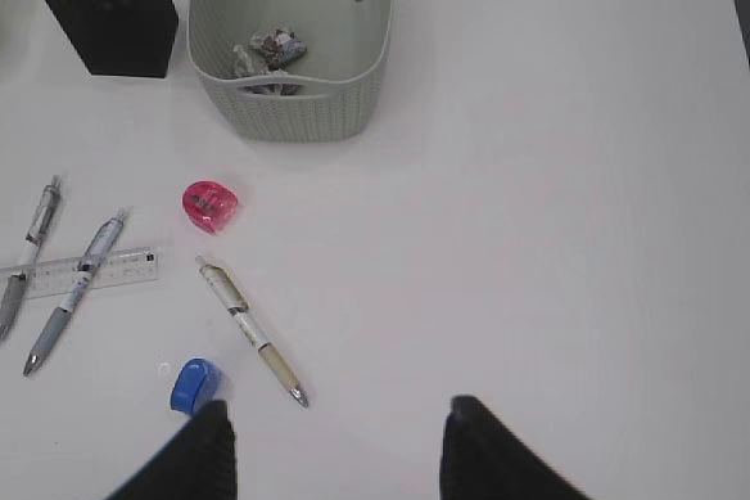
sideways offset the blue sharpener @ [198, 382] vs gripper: 0.089 m to the left
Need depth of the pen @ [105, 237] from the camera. 0.508 m
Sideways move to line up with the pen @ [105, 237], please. 0.177 m to the left
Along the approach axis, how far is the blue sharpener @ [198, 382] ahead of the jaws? 0.270 m
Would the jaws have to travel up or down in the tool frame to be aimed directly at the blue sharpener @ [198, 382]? down
